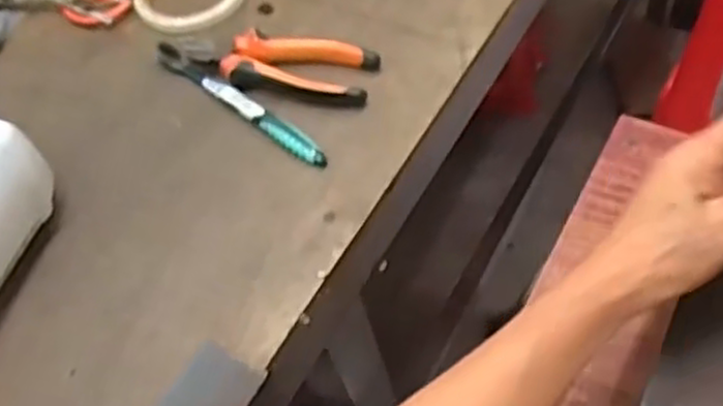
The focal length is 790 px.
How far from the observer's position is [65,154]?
2.033 feet

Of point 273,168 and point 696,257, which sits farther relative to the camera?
point 273,168

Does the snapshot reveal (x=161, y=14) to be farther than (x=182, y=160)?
Yes

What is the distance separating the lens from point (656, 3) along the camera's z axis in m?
1.423

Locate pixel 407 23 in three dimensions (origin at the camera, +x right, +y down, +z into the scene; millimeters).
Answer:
(39, -147, 637)

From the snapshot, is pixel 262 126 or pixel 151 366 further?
pixel 262 126

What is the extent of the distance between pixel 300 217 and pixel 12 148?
0.186m

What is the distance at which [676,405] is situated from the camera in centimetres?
40.1

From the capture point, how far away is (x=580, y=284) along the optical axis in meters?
0.373

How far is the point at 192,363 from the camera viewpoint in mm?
506

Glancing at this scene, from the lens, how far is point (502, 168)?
1.381m

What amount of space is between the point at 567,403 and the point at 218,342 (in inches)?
8.84

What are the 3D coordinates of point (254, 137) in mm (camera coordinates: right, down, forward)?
(-77, -49, 596)

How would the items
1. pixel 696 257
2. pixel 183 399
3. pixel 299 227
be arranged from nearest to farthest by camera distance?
pixel 696 257 < pixel 183 399 < pixel 299 227

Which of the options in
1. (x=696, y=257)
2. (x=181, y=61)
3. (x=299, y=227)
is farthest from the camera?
(x=181, y=61)

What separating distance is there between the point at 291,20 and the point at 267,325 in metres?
0.274

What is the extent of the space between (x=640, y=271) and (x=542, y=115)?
110.5cm

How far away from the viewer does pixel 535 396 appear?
35.9cm

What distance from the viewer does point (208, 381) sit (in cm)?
49.6

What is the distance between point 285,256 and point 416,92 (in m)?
0.163

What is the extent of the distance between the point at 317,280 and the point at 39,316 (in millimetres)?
183

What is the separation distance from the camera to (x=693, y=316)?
42.7 cm

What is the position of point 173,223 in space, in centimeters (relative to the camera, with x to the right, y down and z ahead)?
(-12.9, 1.4, 56.6)
